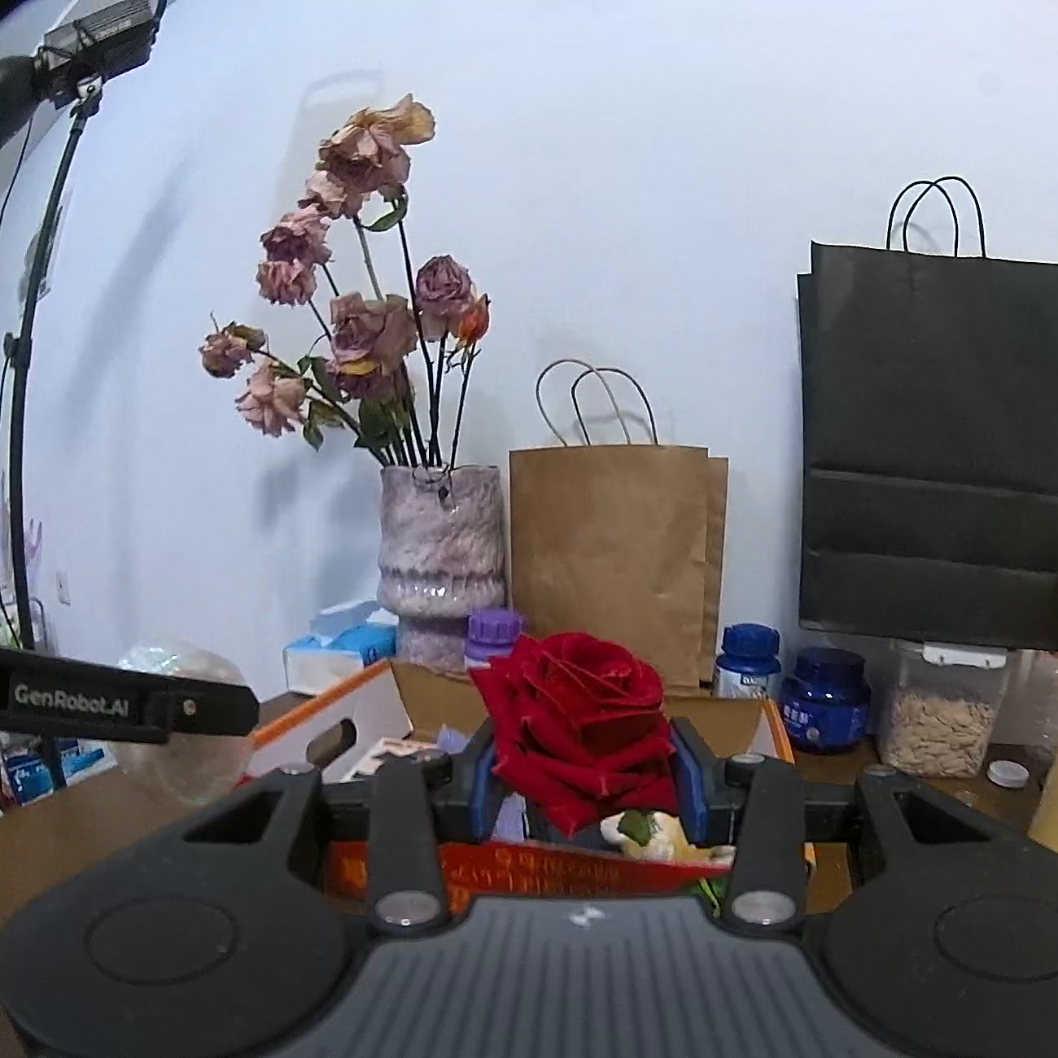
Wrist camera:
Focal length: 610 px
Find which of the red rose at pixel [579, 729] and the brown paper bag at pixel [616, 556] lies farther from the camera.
The brown paper bag
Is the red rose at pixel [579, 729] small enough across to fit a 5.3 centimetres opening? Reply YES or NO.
YES
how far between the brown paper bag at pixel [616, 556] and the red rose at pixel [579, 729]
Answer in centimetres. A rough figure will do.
Approx. 43 centimetres
